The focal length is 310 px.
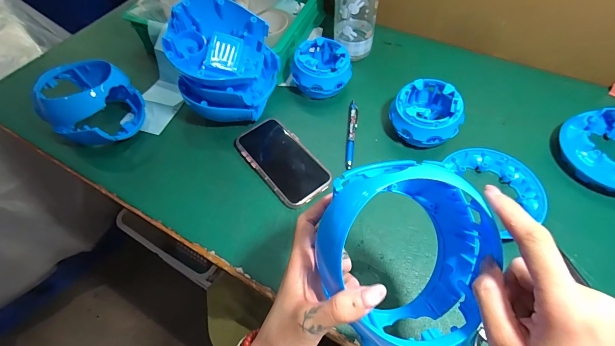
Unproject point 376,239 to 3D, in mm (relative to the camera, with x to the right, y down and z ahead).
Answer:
(93, 89, 417)

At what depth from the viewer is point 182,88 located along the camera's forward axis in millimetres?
490

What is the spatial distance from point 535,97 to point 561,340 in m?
0.537

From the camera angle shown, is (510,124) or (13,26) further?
(13,26)

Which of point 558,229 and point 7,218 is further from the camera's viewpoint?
point 7,218

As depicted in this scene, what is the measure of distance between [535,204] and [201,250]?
0.455 meters

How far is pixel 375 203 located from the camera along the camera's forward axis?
1.443ft

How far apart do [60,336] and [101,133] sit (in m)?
1.155

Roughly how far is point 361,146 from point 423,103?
137mm

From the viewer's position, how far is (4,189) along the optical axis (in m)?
0.786

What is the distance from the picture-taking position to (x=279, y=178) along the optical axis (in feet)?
1.527

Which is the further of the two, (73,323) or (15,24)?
(73,323)

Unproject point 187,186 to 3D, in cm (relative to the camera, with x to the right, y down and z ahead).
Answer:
(-18.5, 2.0, 47.5)

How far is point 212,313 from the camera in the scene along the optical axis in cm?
61.6

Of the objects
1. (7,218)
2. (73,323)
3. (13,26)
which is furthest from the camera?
(73,323)

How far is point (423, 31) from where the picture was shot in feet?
2.100

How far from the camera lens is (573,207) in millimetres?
432

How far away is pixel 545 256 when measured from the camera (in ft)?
0.551

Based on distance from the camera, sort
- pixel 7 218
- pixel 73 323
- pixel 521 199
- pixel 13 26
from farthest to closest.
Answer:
pixel 73 323, pixel 7 218, pixel 13 26, pixel 521 199

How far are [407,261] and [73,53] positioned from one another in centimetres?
85.5

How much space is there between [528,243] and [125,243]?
135.9 centimetres

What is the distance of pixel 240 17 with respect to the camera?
0.467 metres

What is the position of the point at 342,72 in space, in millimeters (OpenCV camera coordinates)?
(60, -171, 524)
